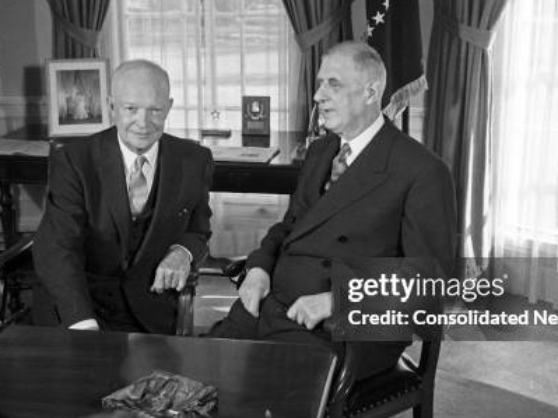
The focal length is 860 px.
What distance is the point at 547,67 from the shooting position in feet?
13.9

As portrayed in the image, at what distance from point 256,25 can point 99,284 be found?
8.01 ft

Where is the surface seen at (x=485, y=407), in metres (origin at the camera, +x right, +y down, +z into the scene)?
(0.77, 0.74, 3.24)

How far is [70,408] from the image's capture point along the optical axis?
1.76 meters

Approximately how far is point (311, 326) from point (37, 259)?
2.91 ft

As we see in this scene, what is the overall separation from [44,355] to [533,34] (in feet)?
10.2

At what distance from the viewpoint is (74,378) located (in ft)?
6.28

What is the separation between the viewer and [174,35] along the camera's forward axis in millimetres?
4897

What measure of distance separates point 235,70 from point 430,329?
2792 mm

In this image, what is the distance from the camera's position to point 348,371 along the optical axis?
2192mm

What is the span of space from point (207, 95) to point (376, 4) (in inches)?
49.6

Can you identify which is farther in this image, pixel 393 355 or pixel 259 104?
pixel 259 104

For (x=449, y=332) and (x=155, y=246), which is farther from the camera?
(x=449, y=332)

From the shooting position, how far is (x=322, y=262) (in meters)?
2.69

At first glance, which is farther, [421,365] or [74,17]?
[74,17]

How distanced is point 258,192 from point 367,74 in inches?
52.8

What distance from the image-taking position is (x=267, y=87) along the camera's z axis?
16.1 ft

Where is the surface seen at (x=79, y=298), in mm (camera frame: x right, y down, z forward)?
(-603, 270, 2579)

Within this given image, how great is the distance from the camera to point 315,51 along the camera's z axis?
15.2 feet

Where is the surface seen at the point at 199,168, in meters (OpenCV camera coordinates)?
(-0.27, -0.14, 2.89)

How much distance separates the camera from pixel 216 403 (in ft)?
5.66
